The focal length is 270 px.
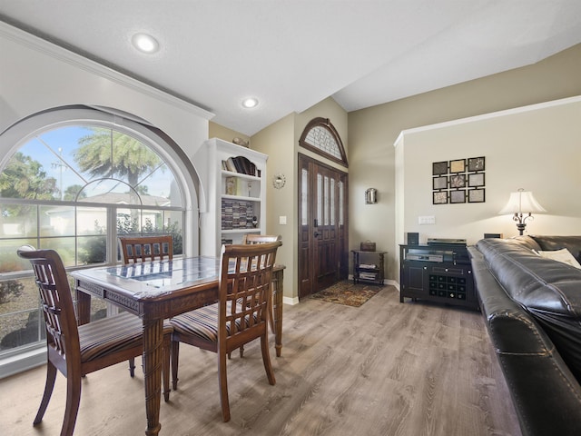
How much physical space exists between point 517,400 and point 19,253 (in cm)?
203

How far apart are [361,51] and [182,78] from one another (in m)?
1.87

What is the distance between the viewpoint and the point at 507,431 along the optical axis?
1459 millimetres

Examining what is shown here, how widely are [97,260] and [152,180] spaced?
3.09ft

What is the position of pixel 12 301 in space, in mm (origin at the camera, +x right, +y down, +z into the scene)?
(-2135, 637, 2074)

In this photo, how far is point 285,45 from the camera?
2598mm

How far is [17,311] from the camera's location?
2098mm

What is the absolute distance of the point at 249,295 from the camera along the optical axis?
5.54 feet

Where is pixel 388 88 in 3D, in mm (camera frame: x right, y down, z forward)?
(1637, -2150, 4492)

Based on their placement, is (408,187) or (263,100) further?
(408,187)

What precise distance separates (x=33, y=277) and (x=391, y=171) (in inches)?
195

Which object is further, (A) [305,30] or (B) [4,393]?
(A) [305,30]

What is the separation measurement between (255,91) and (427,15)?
183cm

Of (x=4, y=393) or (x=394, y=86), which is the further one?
(x=394, y=86)

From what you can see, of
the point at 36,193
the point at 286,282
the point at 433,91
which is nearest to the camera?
the point at 36,193

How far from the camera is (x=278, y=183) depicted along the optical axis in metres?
3.88

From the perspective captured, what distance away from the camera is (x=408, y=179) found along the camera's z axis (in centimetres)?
418

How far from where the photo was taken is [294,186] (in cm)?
377

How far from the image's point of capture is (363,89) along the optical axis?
451 cm

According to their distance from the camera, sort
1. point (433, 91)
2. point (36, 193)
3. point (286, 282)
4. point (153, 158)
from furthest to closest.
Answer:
point (433, 91), point (286, 282), point (153, 158), point (36, 193)

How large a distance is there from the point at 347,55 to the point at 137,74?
211 centimetres

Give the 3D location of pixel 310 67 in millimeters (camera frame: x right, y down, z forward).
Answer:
(214, -1647, 2963)

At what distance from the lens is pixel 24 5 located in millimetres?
1813
